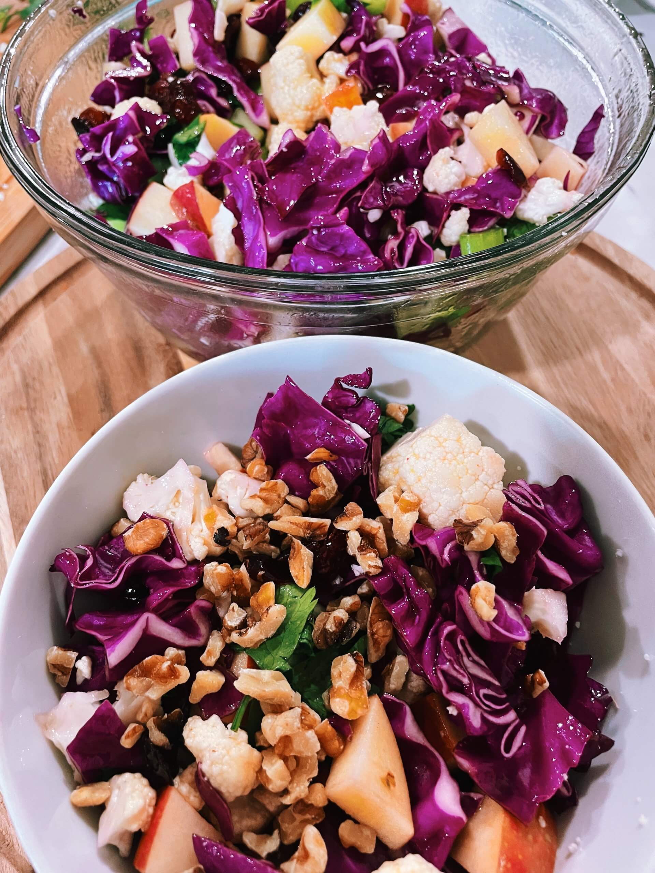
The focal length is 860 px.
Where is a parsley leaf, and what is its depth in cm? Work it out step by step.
Pixel: (286, 630)
Endpoints: (267, 669), (307, 588)
Span in the image = √((307 - 267)² + (669 - 588)²) = 90 px
True span ≈ 1.9 cm
Depth = focal length × true span / span in the image = 860 × 1.9 / 90 = 18.2 cm
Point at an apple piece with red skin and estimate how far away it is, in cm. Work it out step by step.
Pixel: (195, 205)
Endpoints: (176, 188), (210, 232)
Span in the image = √((210 - 176)² + (232 - 188)²) = 56 px
True span ≈ 1.7 cm
Depth = focal length × true span / span in the image = 860 × 1.7 / 56 = 26.1 cm
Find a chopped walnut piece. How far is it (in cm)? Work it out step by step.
Pixel: (348, 686)
Endpoints: (348, 654), (349, 719)
Span in the image = √((349 - 348)² + (719 - 654)²) = 65 px
True span ≈ 1.3 cm
Depth = focal length × true span / span in the image = 860 × 1.3 / 65 = 17.2 cm
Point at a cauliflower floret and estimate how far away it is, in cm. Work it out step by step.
Pixel: (445, 471)
Endpoints: (386, 453), (501, 489)
Span in the image = √((501 - 386)² + (489 - 453)²) = 121 px
True span ≈ 2.7 cm
Depth = focal length × true span / span in the image = 860 × 2.7 / 121 = 19.2 cm
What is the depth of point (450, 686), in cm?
17.0
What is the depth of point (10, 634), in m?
0.171
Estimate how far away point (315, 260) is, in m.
0.233
